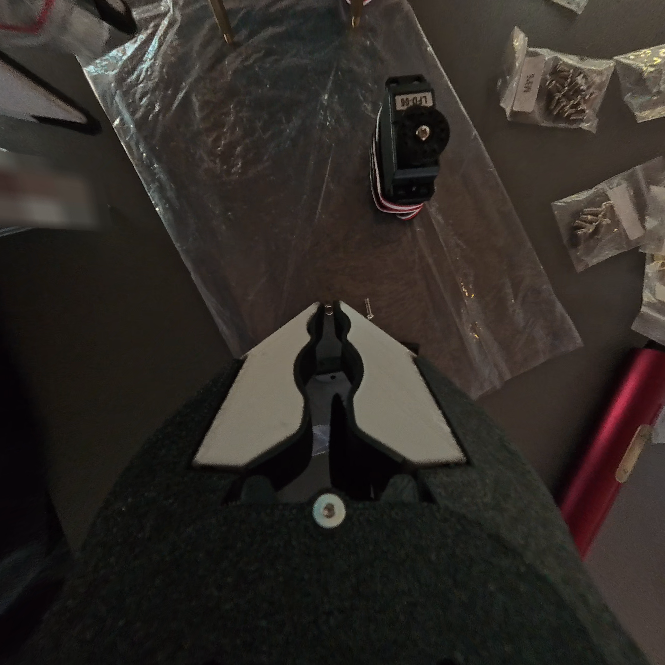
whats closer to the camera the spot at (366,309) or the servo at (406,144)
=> servo at (406,144)
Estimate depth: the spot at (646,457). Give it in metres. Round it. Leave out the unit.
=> 0.15
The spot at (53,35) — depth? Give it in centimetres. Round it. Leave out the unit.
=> 7
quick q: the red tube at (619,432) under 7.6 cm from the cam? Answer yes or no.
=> No.
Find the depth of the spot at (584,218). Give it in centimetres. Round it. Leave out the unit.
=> 15
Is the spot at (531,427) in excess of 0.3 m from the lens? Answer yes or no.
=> No.
